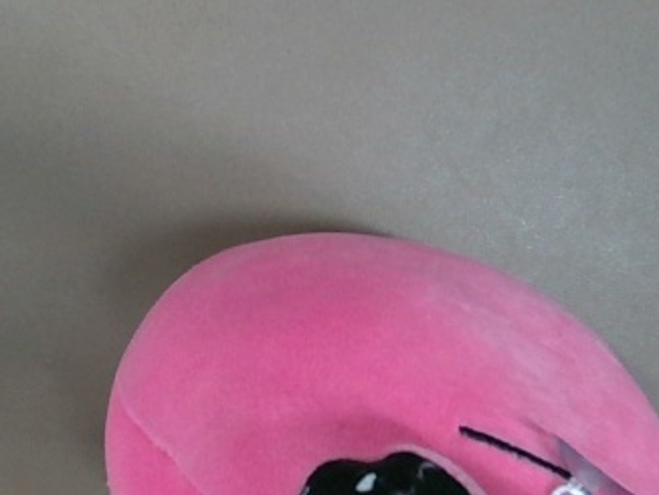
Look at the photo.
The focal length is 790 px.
The picture puts the toy at column 334, row 366 at a depth of 17.5 cm.
The picture puts the surface at column 71, row 457 at a depth of 30.9 cm.
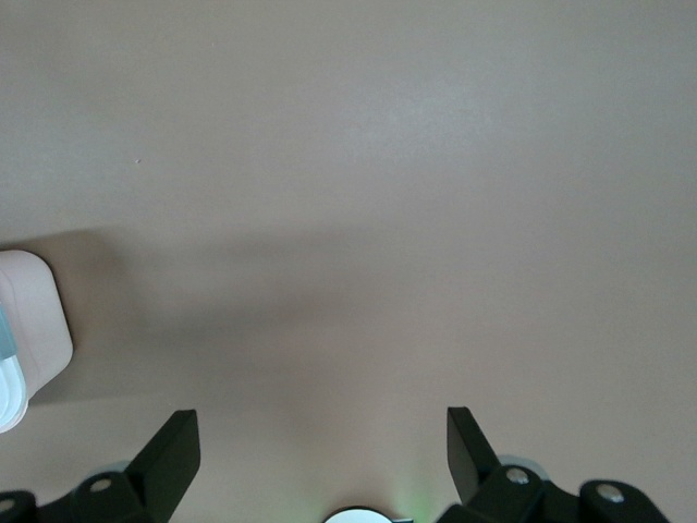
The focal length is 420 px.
The picture puts the box at column 33, row 323 at a depth of 54.7 cm.
The picture puts the surface at column 451, row 29 at a depth of 54.3 cm.
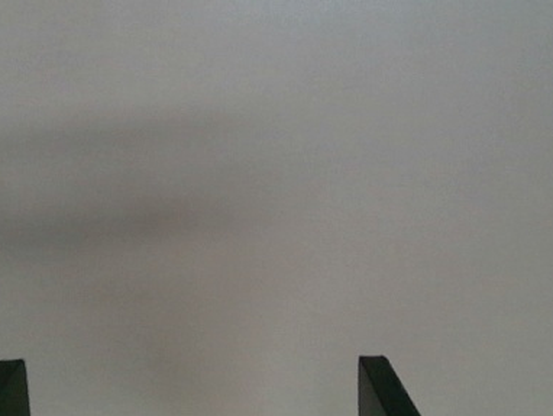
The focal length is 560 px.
The picture puts the surface at column 523, row 42 at a depth of 59.2 cm.
The picture puts the surface at column 374, row 148 at a depth of 61.7 cm.
